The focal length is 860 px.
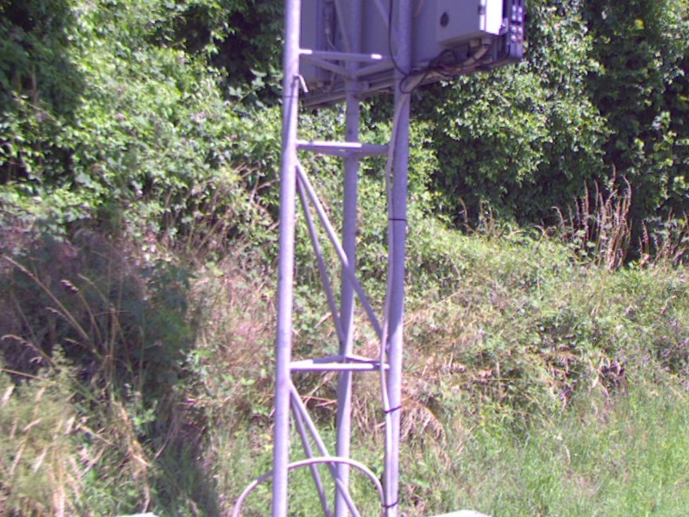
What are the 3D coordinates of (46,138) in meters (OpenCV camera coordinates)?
(-2.04, -0.79, 5.87)

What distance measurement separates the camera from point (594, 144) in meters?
9.09

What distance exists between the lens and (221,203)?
19.4 ft

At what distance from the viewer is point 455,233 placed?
7.96 m

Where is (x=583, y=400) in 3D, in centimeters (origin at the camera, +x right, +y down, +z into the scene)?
(193, 111, 691)

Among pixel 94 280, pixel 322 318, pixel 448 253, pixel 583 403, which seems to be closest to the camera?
pixel 94 280

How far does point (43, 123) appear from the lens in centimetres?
580

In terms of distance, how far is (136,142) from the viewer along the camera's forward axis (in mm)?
6148

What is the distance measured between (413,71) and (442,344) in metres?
2.79

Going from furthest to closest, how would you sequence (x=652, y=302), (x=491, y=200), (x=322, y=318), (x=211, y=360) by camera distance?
(x=491, y=200) > (x=652, y=302) > (x=322, y=318) > (x=211, y=360)

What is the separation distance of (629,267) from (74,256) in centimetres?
604

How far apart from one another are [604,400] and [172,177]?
3960 millimetres

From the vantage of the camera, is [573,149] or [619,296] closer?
[619,296]

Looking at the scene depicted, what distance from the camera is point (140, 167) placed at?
6.21m

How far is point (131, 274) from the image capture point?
4.73 metres

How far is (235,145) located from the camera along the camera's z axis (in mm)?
6589

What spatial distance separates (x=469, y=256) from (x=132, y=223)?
3.16 metres

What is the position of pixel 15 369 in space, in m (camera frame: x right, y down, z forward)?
(-1.90, 0.62, 4.89)

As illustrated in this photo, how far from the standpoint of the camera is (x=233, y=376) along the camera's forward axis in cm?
528

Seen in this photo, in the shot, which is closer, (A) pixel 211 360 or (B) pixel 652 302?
(A) pixel 211 360

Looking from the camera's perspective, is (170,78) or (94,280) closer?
(94,280)

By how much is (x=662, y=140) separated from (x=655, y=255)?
57.7 inches

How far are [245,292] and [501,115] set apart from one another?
11.7 feet
